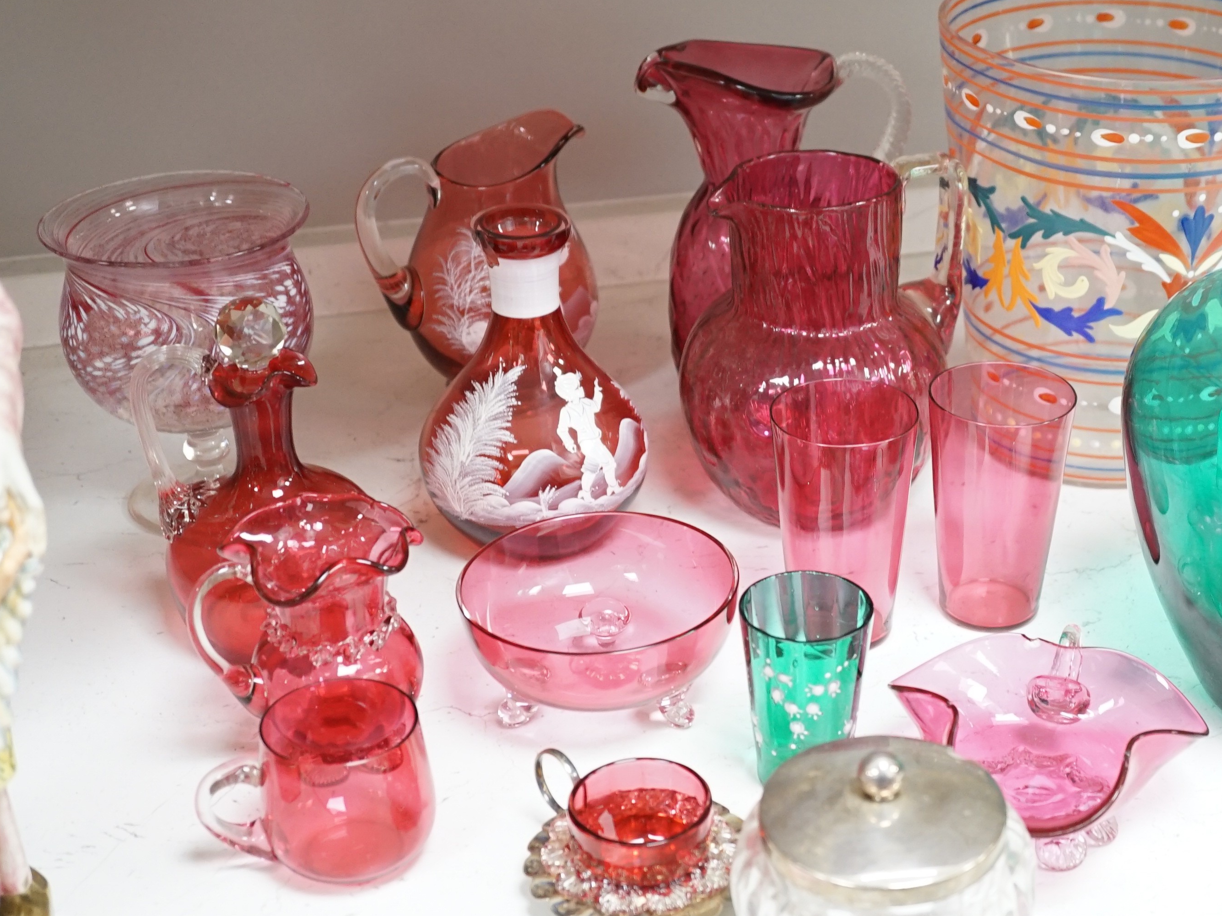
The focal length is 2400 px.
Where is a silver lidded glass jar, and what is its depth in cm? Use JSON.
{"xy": [883, 885], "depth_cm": 86.5}
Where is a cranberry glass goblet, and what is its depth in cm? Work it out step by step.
Location: (172, 289)
Edge pixels: (132, 516), (204, 170)
Size in pixels = sqrt((204 - 132)^2 + (516 - 170)^2) = 353 px
Physical size ≈ 17.2 cm
Depth = focal length * physical size / size in pixels = 2400 * 17.2 / 353 = 116.9 cm
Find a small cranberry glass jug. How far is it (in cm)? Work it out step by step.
Location: (815, 304)
Edge pixels: (707, 473), (901, 159)
Size in pixels = sqrt((901 - 707)^2 + (473 - 159)^2) = 369 px
Physical size ≈ 17.8 cm
Depth = focal length * physical size / size in pixels = 2400 * 17.8 / 369 = 115.8 cm
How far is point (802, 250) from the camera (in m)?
1.12
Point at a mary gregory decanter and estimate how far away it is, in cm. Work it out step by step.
Location: (530, 401)
Edge pixels: (527, 207), (527, 523)
Size in pixels = 523 - 207 = 316 px
Physical size ≈ 14.9 cm
Depth = focal length * physical size / size in pixels = 2400 * 14.9 / 316 = 113.2 cm
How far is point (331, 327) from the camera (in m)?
1.39
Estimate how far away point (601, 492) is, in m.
1.14
